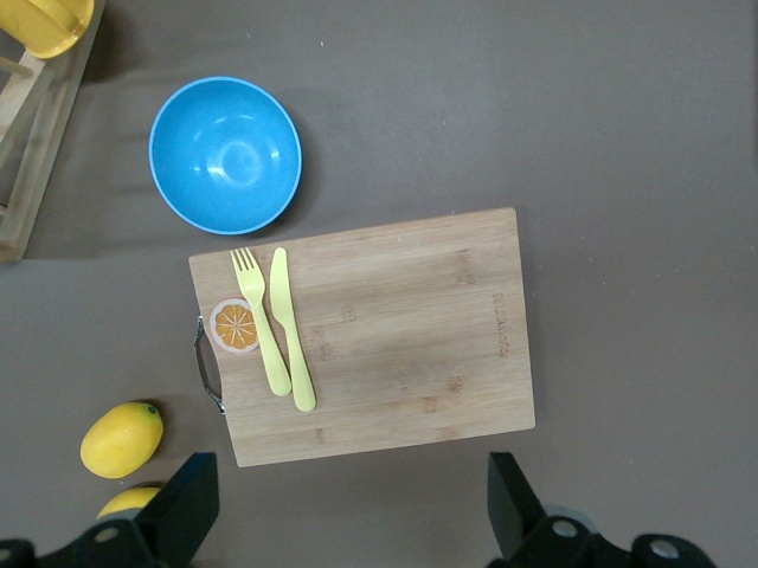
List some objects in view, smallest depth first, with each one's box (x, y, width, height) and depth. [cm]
- wooden rack: [0, 0, 105, 263], 40.2 cm
- blue bowl: [149, 77, 153, 157], 44.2 cm
- yellow lemon: [81, 402, 82, 77], 45.7 cm
- yellow fork: [231, 247, 60, 149], 45.9 cm
- yellow knife: [270, 247, 46, 165], 46.5 cm
- orange slice: [210, 298, 48, 56], 46.8 cm
- wooden cutting board: [190, 208, 344, 258], 47.3 cm
- yellow lemon: [97, 488, 63, 30], 49.0 cm

